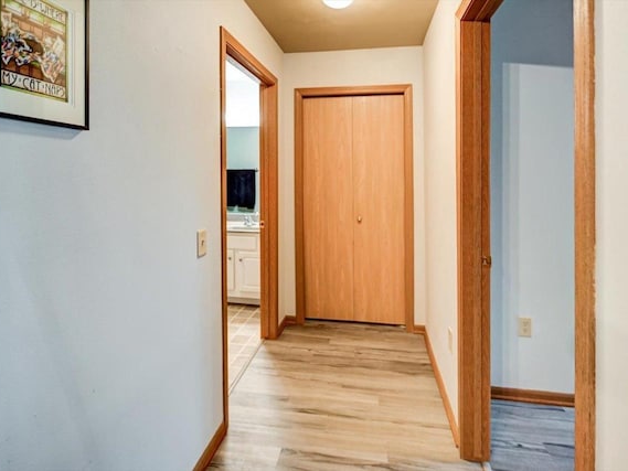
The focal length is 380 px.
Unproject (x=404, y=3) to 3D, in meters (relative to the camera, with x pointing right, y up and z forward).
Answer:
(0.58, 1.48, 2.39)

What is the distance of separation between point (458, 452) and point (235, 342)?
1.91 metres

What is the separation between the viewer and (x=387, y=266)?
338cm

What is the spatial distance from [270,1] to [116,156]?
1744 millimetres

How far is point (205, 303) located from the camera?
5.71 feet

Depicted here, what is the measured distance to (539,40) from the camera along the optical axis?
2.08m

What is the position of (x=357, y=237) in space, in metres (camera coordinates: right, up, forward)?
(0.39, -0.02, 3.41)

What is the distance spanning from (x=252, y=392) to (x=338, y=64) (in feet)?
8.83

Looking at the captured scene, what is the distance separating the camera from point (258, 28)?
2595mm

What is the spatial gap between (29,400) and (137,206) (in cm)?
60

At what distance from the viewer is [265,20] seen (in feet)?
8.55

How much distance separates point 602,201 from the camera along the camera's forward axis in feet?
2.17

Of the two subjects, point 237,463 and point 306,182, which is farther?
point 306,182

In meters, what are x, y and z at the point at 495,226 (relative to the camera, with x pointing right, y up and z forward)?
(1.04, 0.05, 2.15)

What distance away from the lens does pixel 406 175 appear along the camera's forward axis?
324 cm

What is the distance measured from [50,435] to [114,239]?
20.2 inches

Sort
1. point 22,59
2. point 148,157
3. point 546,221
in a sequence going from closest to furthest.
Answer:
point 22,59, point 148,157, point 546,221

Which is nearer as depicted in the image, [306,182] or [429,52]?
[429,52]

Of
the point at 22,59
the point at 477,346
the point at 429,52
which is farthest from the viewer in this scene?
the point at 429,52

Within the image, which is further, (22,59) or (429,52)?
(429,52)

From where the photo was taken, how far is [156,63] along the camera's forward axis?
4.38ft

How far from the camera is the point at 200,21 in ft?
5.43

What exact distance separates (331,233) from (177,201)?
2.08 m
